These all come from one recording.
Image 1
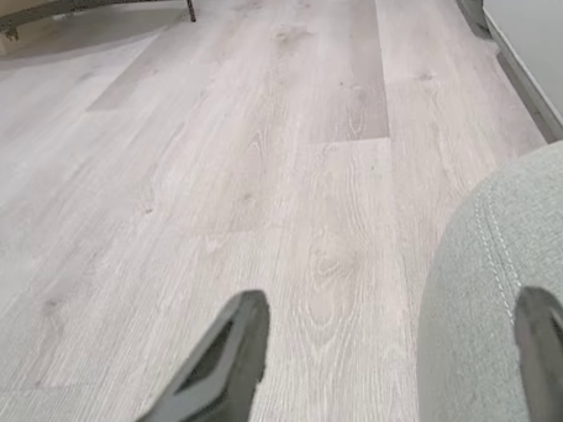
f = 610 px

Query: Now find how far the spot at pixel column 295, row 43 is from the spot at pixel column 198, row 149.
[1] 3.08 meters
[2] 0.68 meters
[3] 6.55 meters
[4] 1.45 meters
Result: 2
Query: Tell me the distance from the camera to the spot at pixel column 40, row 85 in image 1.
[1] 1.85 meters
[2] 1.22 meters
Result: 1
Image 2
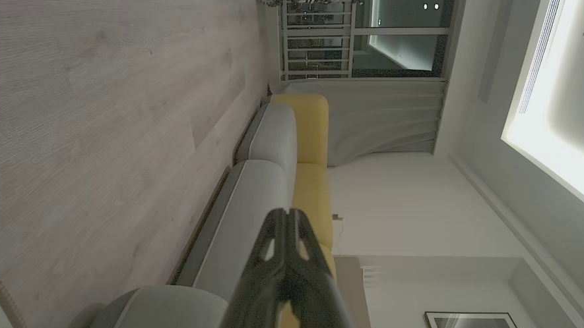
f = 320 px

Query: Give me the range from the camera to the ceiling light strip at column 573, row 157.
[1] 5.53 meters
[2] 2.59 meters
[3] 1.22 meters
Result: 2
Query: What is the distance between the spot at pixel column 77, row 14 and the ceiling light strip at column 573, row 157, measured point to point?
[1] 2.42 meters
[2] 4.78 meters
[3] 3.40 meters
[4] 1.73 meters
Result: 3
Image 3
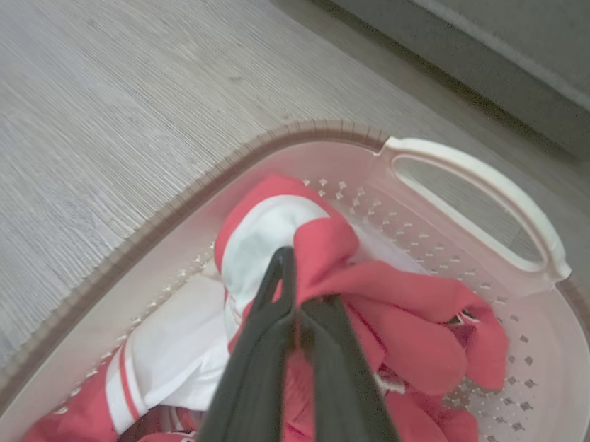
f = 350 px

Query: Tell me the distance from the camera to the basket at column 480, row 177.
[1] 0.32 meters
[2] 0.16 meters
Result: 2
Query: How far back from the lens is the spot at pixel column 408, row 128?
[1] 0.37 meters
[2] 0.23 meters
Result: 1
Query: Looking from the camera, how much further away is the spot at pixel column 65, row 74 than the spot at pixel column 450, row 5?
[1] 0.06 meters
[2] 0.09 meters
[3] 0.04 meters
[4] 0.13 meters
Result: 4
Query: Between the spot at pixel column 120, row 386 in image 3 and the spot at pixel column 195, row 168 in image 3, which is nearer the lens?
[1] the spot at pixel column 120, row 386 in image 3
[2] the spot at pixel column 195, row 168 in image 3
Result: 1
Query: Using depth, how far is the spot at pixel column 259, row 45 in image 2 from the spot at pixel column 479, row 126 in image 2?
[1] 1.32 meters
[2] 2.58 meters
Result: 2
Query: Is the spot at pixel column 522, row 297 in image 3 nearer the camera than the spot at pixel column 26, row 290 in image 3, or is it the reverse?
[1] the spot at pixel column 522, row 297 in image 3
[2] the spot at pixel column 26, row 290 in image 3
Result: 1
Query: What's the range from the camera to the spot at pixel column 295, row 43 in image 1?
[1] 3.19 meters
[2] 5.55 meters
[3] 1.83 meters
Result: 3
